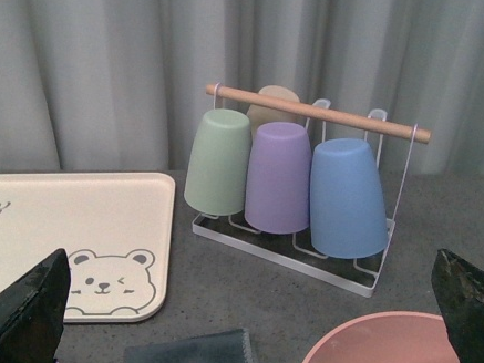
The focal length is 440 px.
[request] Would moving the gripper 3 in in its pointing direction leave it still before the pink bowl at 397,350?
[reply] Yes
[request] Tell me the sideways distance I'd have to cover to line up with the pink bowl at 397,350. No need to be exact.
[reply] 14 cm right, more or less.
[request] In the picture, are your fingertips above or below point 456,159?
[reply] The fingertips appear below point 456,159 in the picture.
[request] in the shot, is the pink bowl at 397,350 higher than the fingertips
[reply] No.
